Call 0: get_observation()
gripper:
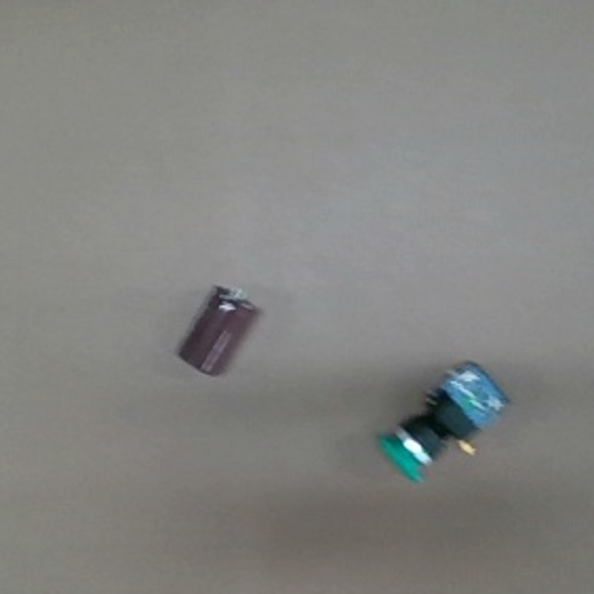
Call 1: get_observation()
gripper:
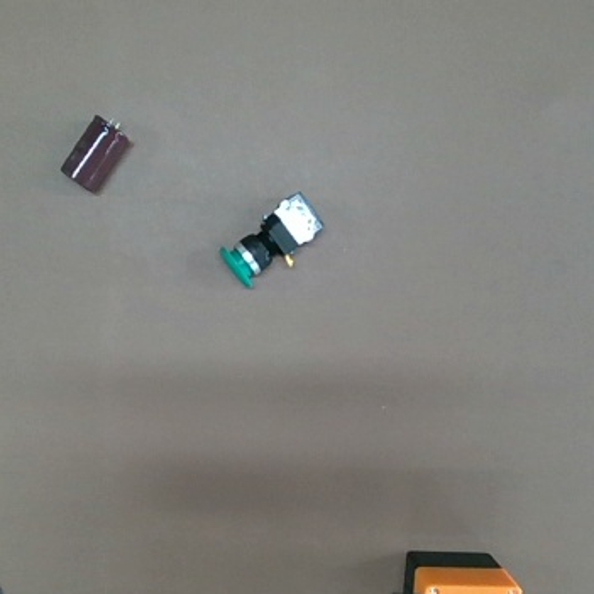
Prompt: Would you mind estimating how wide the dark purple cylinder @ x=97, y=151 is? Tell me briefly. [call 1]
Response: 3.2 cm, roughly.

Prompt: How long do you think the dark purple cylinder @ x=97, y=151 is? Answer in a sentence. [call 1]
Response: I'd guess 5.3 cm.

